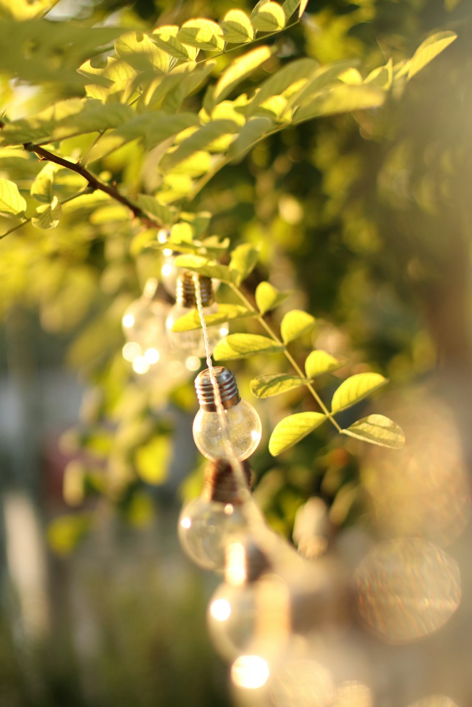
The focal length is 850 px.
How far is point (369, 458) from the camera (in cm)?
66.7
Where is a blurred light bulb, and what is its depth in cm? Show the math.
Position in the image: (214, 515)
Endpoints: (198, 563), (230, 464)
Apparent size = sqrt((230 - 198)^2 + (563 - 464)^2) = 104 px
Actual size ≈ 6.0 cm
Depth = focal length * actual size / apparent size = 850 * 6.0 / 104 = 49.0 cm
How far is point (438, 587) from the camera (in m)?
0.73
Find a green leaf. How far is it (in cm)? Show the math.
Position in the image: (143, 132)
Endpoints: (90, 149), (195, 115)
Apparent size = sqrt((195 - 90)^2 + (149 - 115)^2) = 110 px
Actual size ≈ 4.0 cm
Depth = focal length * actual size / apparent size = 850 * 4.0 / 110 = 30.9 cm
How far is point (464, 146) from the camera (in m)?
0.56
